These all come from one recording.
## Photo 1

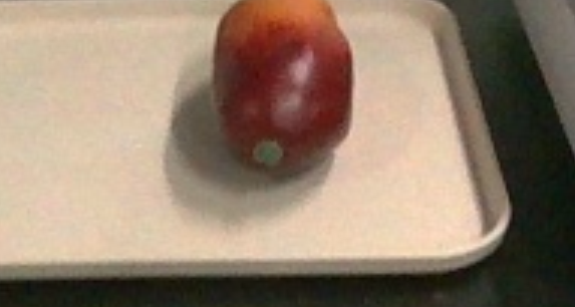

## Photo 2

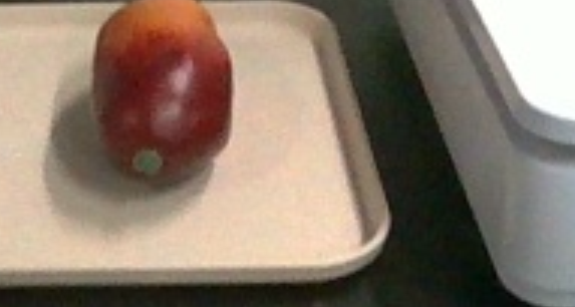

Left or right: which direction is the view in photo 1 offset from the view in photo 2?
Left

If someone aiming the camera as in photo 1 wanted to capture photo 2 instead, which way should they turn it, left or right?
Right

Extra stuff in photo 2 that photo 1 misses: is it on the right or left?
Right

